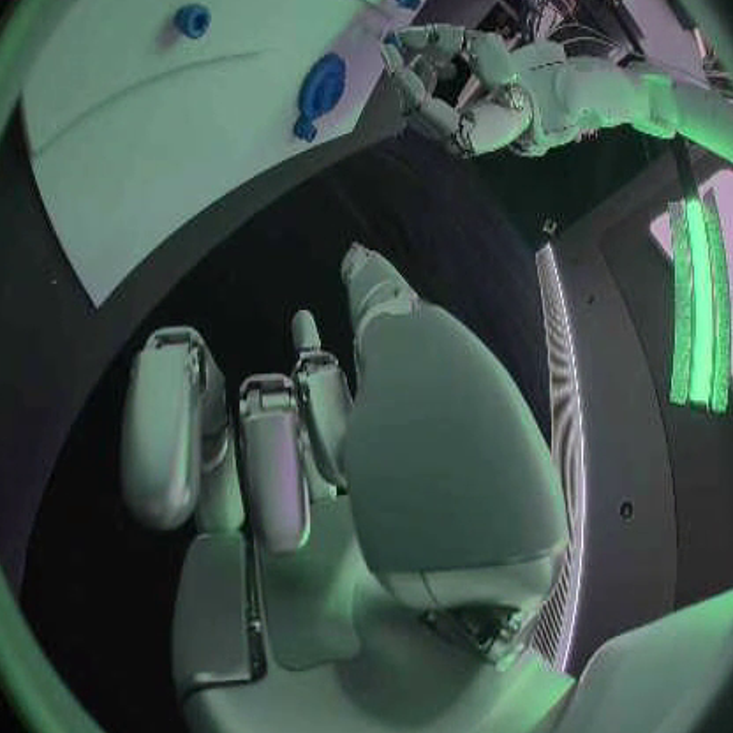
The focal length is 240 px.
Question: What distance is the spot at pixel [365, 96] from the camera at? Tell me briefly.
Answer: Around 26.4 cm.

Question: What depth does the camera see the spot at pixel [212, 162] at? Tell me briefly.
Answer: It's about 14.0 cm away.

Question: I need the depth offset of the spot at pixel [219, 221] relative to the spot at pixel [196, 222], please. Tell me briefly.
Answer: Around 3.4 cm deeper.

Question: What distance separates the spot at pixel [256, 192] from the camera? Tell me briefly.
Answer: 23.4 cm.

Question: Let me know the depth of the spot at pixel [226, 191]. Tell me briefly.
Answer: The spot at pixel [226, 191] sits about 18.2 cm away.

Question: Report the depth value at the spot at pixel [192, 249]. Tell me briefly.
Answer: Roughly 19.3 cm from the viewpoint.

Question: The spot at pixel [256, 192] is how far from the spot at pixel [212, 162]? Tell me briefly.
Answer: My estimate is 10.0 cm.

